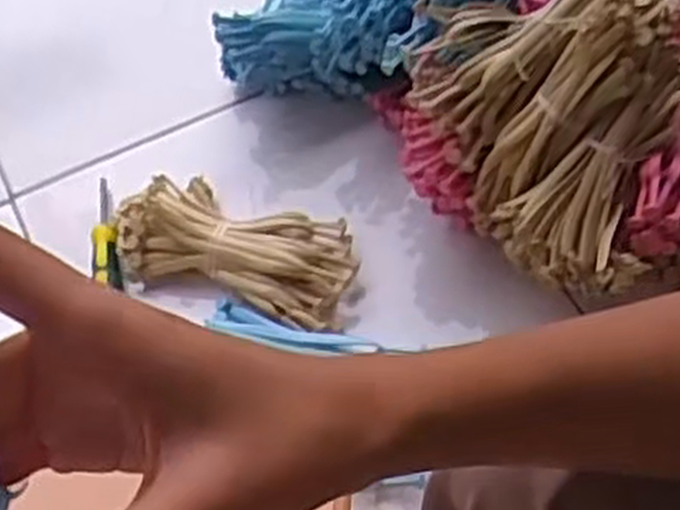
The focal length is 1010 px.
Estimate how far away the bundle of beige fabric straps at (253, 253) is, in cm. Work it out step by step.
Opposite edges: (116, 215), (356, 279)
Actual size: about 21.9 cm
Size in pixels = sqrt((356 - 116)^2 + (279 - 215)^2) = 248 px
Distance = focal length * actual size / size in pixels = 1010 * 21.9 / 248 = 89.2 cm
